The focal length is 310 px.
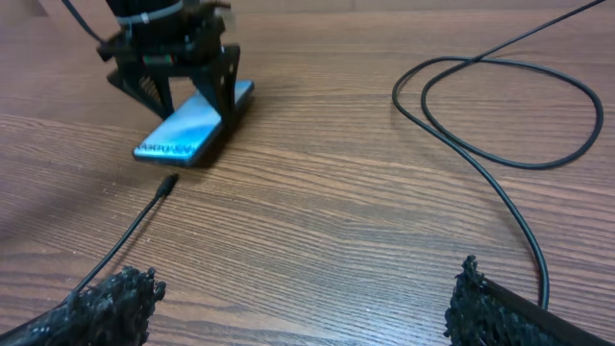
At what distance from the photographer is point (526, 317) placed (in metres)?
0.066

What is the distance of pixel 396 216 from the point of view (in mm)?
260

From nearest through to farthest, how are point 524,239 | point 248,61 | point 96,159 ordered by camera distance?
point 524,239 < point 96,159 < point 248,61

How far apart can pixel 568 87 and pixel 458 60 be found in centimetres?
12.4

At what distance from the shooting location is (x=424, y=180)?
28.2 centimetres

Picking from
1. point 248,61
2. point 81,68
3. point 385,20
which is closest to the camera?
point 248,61

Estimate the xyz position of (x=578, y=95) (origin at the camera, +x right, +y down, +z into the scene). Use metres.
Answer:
(0.293, -0.081, 0.331)

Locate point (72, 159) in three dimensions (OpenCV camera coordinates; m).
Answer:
(-0.281, -0.015, 0.374)

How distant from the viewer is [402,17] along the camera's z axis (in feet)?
1.701

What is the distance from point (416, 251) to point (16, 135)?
0.534 meters

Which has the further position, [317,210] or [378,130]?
[378,130]

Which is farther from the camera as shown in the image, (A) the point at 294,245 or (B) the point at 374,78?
(B) the point at 374,78

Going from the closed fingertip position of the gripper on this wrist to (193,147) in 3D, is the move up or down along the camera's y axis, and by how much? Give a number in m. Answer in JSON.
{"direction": "up", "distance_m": 0.058}

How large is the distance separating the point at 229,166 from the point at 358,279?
0.176 meters

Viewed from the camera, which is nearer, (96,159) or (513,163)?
(513,163)

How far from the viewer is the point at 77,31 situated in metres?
0.704

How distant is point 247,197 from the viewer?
295mm

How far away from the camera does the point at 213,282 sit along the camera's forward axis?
24.2 cm

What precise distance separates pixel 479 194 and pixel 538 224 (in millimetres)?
46

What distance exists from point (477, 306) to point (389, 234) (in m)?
0.169

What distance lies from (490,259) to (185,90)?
420mm

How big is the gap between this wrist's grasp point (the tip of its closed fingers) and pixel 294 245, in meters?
0.161

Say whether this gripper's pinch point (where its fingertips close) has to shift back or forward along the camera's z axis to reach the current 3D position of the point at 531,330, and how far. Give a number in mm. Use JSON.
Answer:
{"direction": "back", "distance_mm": 31}

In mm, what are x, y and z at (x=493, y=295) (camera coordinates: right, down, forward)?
(47, 31, 76)

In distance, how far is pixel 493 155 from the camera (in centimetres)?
28.9

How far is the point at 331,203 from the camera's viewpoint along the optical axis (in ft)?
0.912

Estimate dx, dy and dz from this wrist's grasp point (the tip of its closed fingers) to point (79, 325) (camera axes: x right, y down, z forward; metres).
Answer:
(-0.047, -0.003, -0.030)
